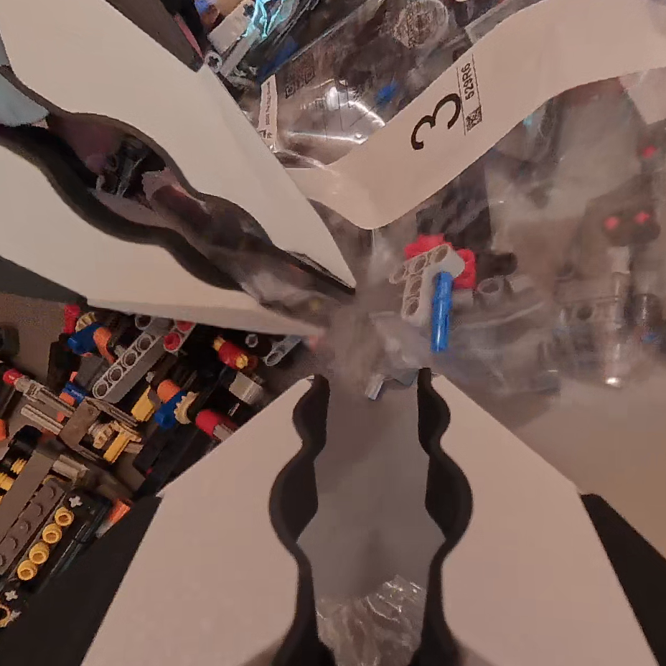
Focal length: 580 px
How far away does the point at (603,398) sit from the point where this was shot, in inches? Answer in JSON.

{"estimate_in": 7.0}

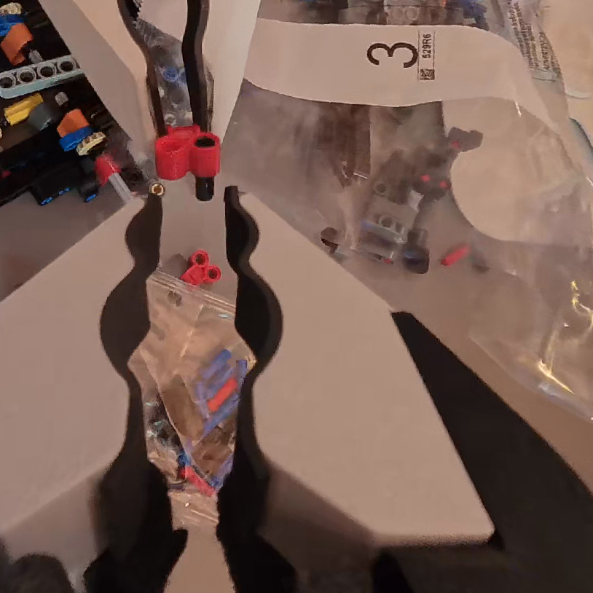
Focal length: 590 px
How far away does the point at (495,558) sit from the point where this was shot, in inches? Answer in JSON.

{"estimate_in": 2.7}

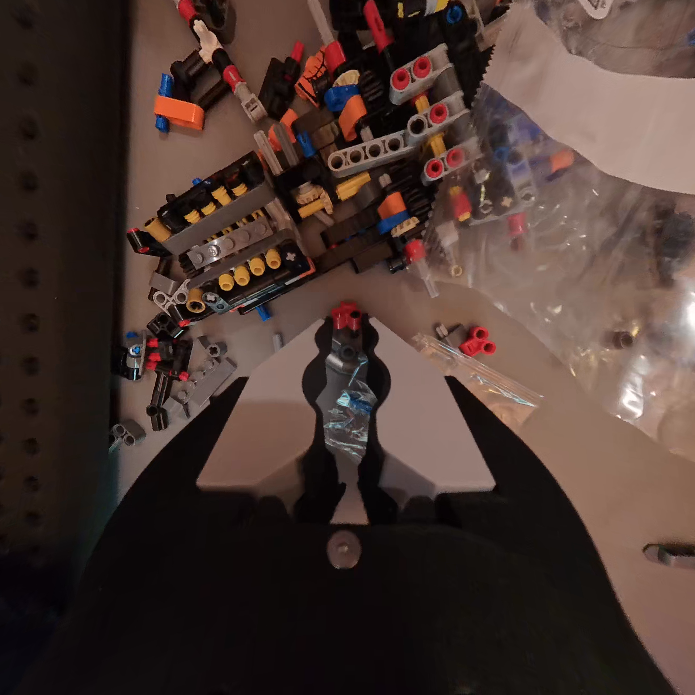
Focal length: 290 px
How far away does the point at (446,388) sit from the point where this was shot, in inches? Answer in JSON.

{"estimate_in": 3.5}

